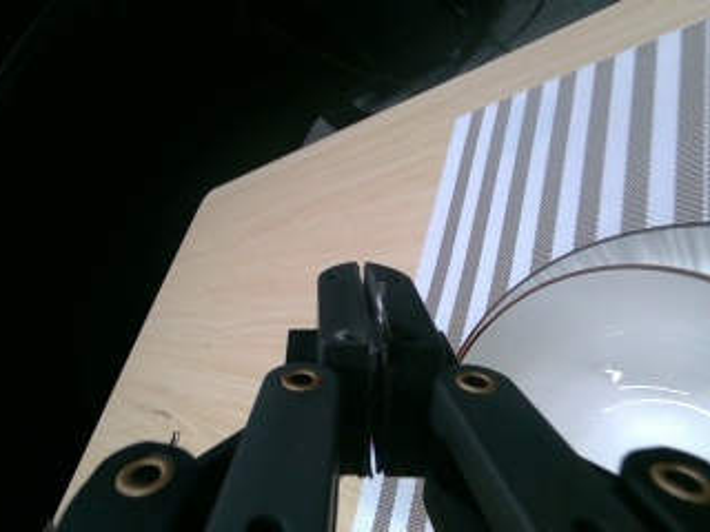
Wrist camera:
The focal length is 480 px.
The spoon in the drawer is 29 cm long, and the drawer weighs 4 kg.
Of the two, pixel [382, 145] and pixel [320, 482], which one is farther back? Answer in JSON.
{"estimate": "pixel [382, 145]"}

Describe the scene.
A black gripper with closed fingers reaches over a light wooden table. To the right, a white bowl with a brown rim sits on a plate, on top of a striped grey and white placemat. The area beyond the table is very dark.

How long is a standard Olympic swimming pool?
50 metres

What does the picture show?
It shows a black gripper above a wooden table with a white bowl on a striped placemat.

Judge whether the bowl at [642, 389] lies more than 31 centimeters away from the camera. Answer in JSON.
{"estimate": false}

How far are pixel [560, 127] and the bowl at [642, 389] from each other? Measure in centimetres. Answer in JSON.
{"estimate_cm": 19.8}

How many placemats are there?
There is one placemat.

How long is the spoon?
29 cm

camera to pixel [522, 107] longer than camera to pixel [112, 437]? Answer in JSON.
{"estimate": false}

